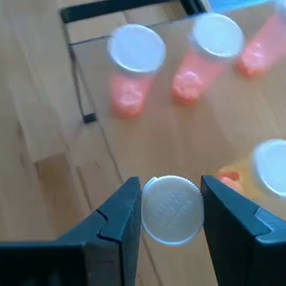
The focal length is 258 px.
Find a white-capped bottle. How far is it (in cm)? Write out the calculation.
Position in the image: (171, 208)
Opposite edges: (172, 175), (172, 245)
Size in pixels = 245 - 175 = 70 px
Real size ~ 2.7 cm
Distance from the camera = focal length * real size / size in pixels = 258 * 2.7 / 70 = 10.0 cm
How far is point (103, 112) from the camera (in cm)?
17.7
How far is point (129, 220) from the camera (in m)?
0.070
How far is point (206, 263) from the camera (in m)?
0.160
